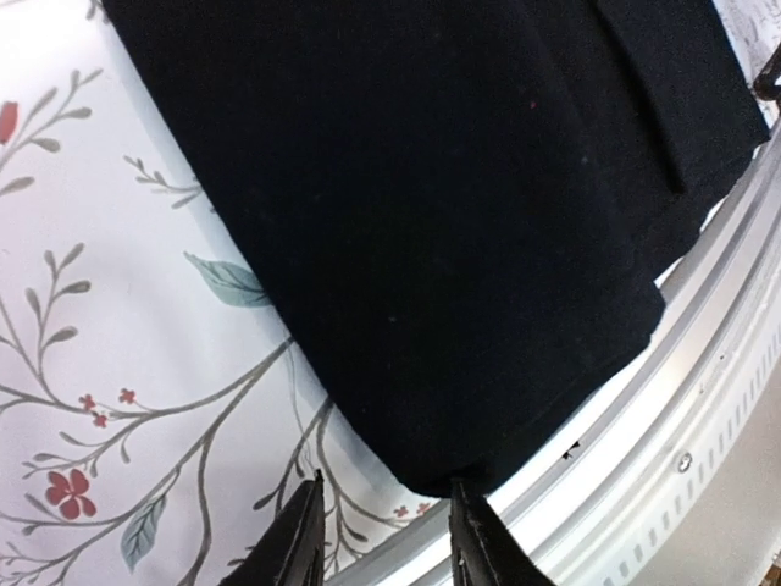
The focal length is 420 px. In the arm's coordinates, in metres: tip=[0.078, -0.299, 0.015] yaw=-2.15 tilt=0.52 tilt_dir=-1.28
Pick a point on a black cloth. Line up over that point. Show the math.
Black cloth: at (457, 188)
Where the gripper would land: (373, 477)
Error right in the image ≈ 0.021 m
Error up in the image ≈ 0.076 m
Image right, in the arm's axes = (cos(yaw), sin(yaw)) = (cos(-2.15), sin(-2.15)) = (-0.547, -0.837)
Image up, in the arm's axes = (-sin(yaw), cos(yaw)) = (0.837, -0.547)
Move = error right × image right + error up × image up = 0.021 × (-0.547, -0.837) + 0.076 × (0.837, -0.547) = (0.052, -0.059) m
Target = tip + move = (0.078, -0.299) + (0.052, -0.059) = (0.130, -0.358) m
Distance to move = √(0.052² + (-0.059)²) = 0.079 m
Lined up already (within 0.02 m)? 0.079 ≥ 0.02, so no
